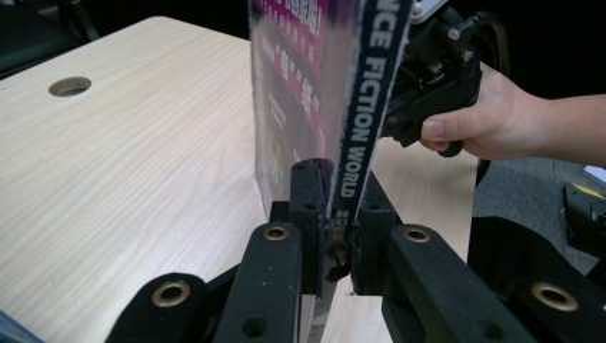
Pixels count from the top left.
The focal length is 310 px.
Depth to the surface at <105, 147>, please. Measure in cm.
about 34.1 centimetres

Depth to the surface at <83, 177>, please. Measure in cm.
about 31.1 centimetres

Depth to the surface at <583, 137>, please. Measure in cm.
about 25.5 centimetres

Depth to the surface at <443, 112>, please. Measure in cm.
about 22.8 centimetres

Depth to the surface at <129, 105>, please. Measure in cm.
about 39.6 centimetres

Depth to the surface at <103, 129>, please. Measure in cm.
about 36.2 centimetres

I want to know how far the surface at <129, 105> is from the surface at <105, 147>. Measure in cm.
about 8.1 centimetres

